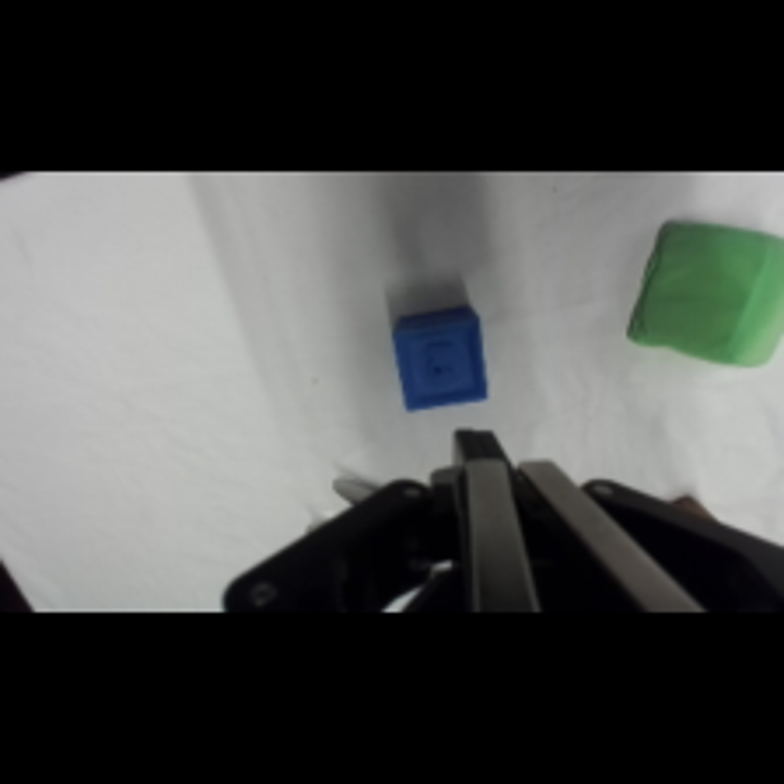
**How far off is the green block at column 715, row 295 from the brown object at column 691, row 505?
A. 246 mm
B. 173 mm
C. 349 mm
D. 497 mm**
B

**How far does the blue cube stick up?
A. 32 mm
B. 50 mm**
B

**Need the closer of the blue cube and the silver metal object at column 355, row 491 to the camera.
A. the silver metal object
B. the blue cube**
B

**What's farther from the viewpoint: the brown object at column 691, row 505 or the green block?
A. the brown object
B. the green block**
A

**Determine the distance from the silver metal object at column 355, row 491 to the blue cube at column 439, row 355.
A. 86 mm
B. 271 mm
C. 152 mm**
C

